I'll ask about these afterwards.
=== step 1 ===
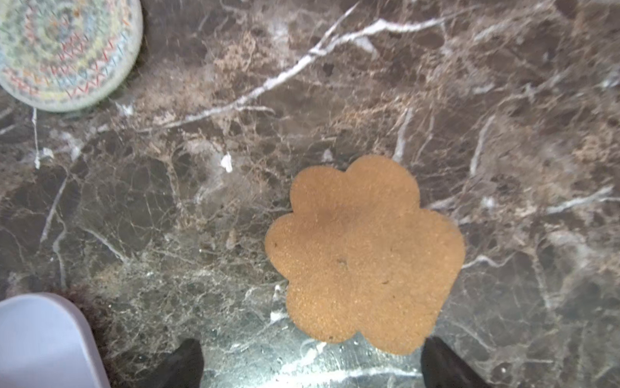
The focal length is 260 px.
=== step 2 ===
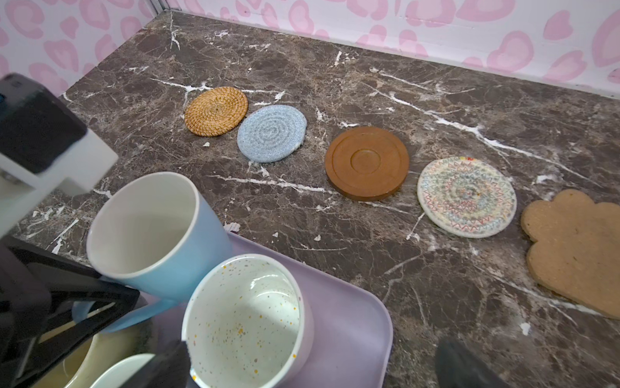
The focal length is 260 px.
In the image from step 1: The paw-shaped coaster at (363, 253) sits 17 centimetres from the camera.
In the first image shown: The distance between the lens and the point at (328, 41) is 18 centimetres.
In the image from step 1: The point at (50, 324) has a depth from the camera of 16 centimetres.
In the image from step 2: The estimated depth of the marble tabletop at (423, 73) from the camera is 43 centimetres.
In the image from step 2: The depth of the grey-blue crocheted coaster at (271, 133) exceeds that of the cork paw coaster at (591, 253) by 13 centimetres.
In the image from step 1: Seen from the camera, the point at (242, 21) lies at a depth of 18 centimetres.
